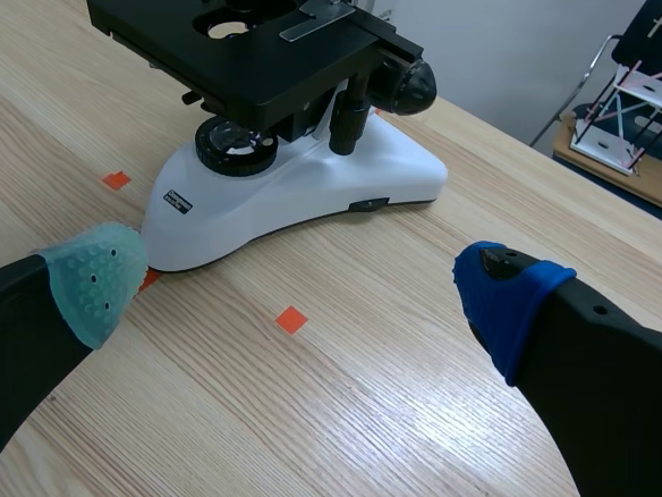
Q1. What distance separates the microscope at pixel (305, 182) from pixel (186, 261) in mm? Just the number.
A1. 117

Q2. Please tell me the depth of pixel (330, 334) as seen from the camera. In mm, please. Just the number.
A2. 361

